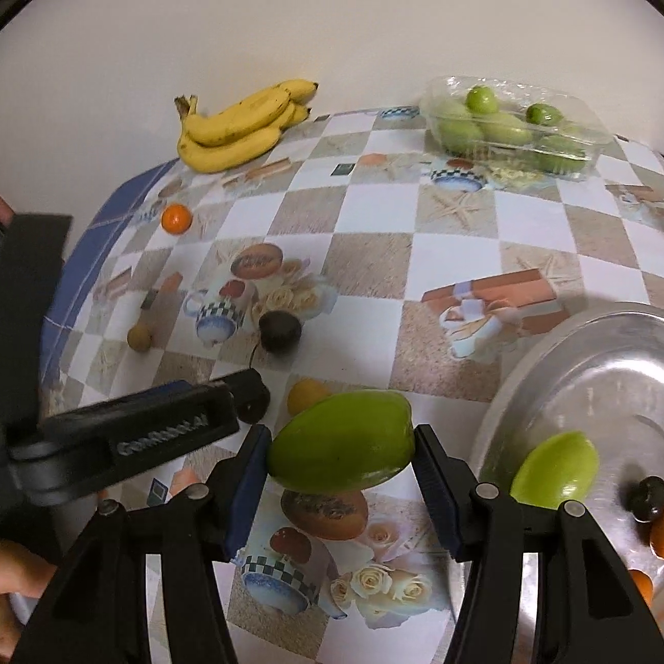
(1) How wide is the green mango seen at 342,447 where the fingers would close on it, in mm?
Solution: roughly 35 mm
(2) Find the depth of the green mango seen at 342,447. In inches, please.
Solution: Approximately 3.8 in.
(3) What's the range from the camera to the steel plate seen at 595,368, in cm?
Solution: Maybe 14.3 cm.
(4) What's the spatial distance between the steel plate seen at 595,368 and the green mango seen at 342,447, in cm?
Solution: 16.3 cm
